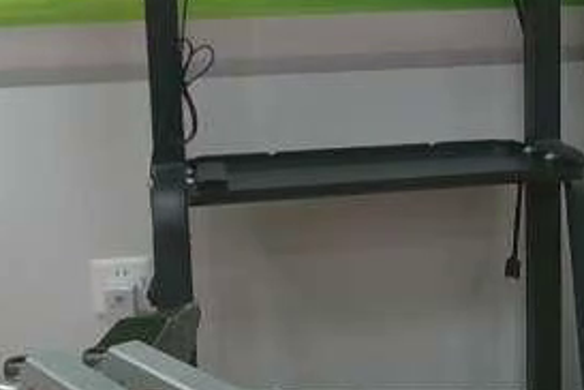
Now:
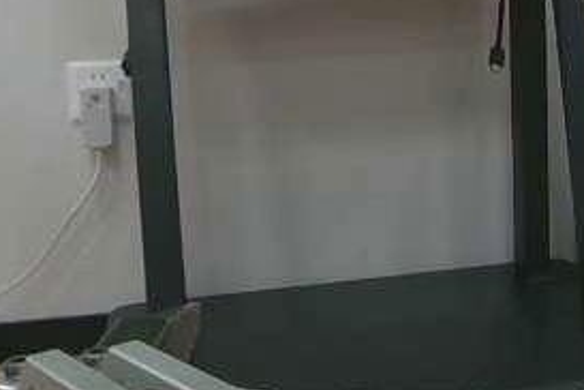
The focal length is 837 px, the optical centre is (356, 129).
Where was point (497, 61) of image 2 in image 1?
[513, 272]
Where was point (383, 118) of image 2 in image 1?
[400, 306]
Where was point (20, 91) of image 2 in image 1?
[46, 286]
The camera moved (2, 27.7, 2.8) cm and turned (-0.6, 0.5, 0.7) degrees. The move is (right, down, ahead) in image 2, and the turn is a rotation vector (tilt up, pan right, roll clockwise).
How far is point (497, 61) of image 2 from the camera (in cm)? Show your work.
Same point in image 1: (513, 272)
Lens distortion: small
Without the rotation = (513, 272) rotated by (0.6, -0.5, -0.7) degrees = (507, 261)
Disparity in y = 261 - 61 = 200 px
Pixels from centre = 261 - 129 = 132 px
Depth = (focal length × move down - pixels from centre × move ahead) / disparity = (837 × 27.7 - 132 × 2.8) / 200 = (23184.9 - 369.6) / 200 = 22815.3 / 200 = 114.1 cm
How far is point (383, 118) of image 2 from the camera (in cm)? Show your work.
Same point in image 1: (400, 306)
Lens distortion: small
Without the rotation = (400, 306) rotated by (0.6, -0.5, -0.7) degrees = (395, 296)
Disparity in y = 296 - 118 = 178 px
Pixels from centre = 296 - 129 = 167 px
Depth = (focal length × move down - pixels from centre × move ahead) / disparity = (837 × 27.7 - 167 × 2.8) / 178 = (23184.9 - 467.6) / 178 = 22717.3 / 178 = 127.6 cm
